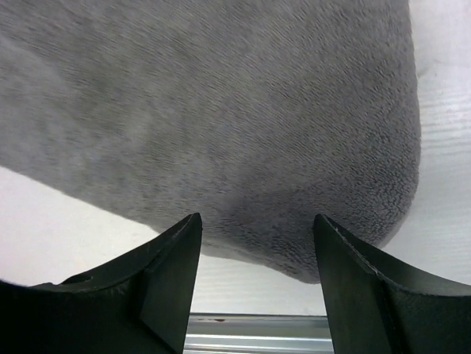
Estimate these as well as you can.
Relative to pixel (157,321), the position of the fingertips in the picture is higher.
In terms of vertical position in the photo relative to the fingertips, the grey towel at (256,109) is further up.
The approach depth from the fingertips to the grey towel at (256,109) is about 2.3 in.
